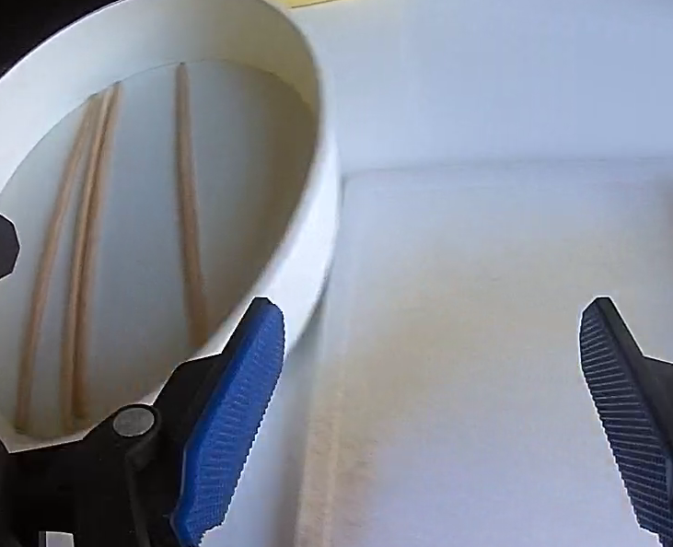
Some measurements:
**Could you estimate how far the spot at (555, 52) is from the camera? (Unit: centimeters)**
approx. 31.1 centimeters

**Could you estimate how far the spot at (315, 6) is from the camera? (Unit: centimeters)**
approx. 39.4 centimeters

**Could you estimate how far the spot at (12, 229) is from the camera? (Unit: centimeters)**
approx. 14.8 centimeters

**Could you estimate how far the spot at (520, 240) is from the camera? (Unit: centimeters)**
approx. 25.3 centimeters

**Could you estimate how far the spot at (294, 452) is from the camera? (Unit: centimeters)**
approx. 24.6 centimeters

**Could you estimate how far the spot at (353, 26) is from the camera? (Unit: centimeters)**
approx. 37.0 centimeters

